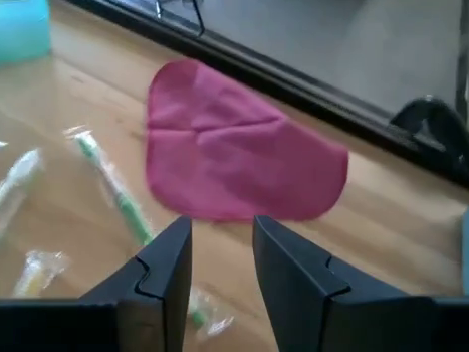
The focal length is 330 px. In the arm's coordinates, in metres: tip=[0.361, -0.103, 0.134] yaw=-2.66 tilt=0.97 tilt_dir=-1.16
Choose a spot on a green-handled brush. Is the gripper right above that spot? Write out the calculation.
Green-handled brush: pixel (135, 219)
Spot straight below the gripper: (188, 314)
Gap right in the picture ≈ -0.046 m
Gap up in the picture ≈ 0.069 m
Picture right, in the arm's axes = (cos(yaw), sin(yaw)) = (cos(-2.66), sin(-2.66)) = (-0.886, -0.463)
Picture up, in the arm's axes = (-sin(yaw), cos(yaw)) = (0.463, -0.886)
Move = gap right · picture right + gap up · picture up = -0.046 · (-0.886, -0.463) + 0.069 · (0.463, -0.886) = (0.073, -0.040) m
Goal = tip + move = (0.361, -0.103) + (0.073, -0.040) = (0.434, -0.143) m
Length of the move = √(0.073² + (-0.040)²) = 0.083 m
Lined up (within 0.02 m)? 0.083 ≥ 0.02, so no
